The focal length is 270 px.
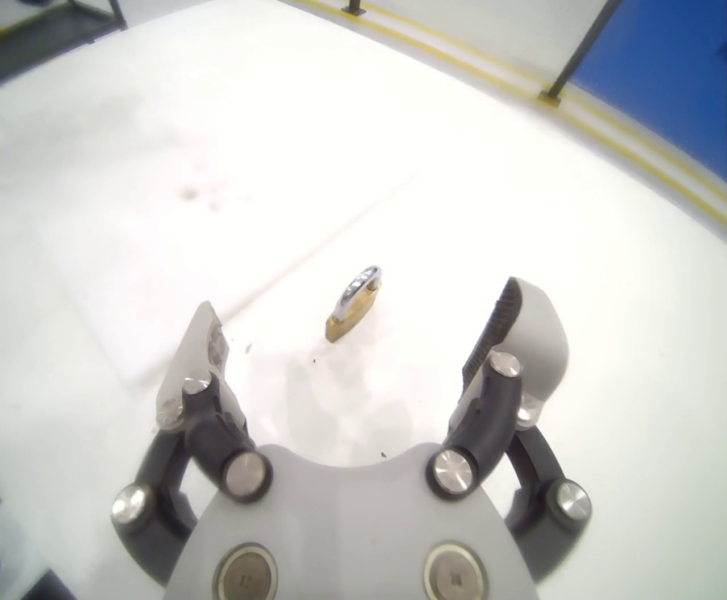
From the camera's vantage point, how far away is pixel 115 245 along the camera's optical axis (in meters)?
0.205

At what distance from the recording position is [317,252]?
22.5 cm

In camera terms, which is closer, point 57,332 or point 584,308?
point 57,332

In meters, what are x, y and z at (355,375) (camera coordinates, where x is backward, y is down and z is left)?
(-0.188, 0.058, 0.001)

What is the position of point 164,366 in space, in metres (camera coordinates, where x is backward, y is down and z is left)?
(-0.174, 0.049, 0.126)

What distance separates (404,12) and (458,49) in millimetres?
436

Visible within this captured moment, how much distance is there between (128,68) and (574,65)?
210.4 centimetres

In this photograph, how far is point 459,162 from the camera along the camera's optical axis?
11.91 inches

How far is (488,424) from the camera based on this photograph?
0.067 m

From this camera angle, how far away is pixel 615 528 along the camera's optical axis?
16.3 cm

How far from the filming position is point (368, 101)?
0.331 metres

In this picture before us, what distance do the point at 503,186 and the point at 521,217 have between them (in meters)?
0.043

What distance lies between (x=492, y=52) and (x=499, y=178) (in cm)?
202.5

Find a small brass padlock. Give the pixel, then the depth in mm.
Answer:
[351,308], 173 mm

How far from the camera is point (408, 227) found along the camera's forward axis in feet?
0.820

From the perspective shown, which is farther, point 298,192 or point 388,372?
point 298,192

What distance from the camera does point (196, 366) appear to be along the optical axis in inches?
3.58

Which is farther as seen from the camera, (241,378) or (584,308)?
(584,308)
